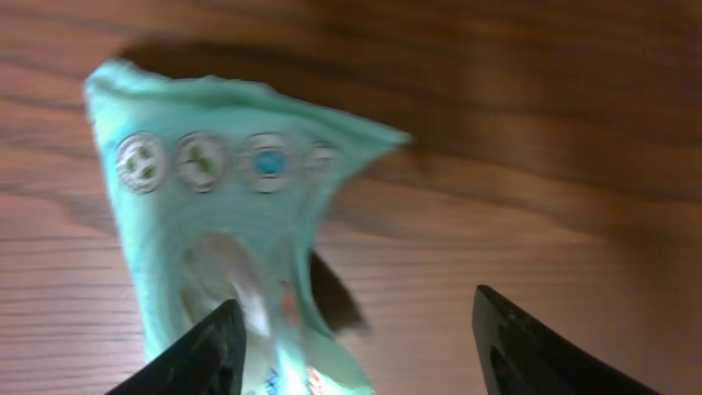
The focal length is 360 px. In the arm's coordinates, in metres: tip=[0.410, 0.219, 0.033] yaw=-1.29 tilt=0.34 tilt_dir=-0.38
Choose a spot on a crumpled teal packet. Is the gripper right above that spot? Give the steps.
Crumpled teal packet: pixel (208, 209)
Spot straight below the gripper: (325, 273)
Offset right in the picture ≈ -0.036 m
Offset up in the picture ≈ 0.029 m
Picture right, in the arm's axes = (cos(yaw), sin(yaw)) = (cos(-1.29), sin(-1.29)) = (0.277, -0.961)
Picture up, in the arm's axes = (-sin(yaw), cos(yaw)) = (0.961, 0.277)
Move = offset right * picture right + offset up * picture up = -0.036 * (0.277, -0.961) + 0.029 * (0.961, 0.277) = (0.018, 0.043) m
Target = tip + move = (0.410, 0.219) + (0.018, 0.043) = (0.428, 0.262) m
Length of the move = sqrt(0.018^2 + 0.043^2) = 0.047 m
Lined up (within 0.02 m)? 0.047 >= 0.02, so no
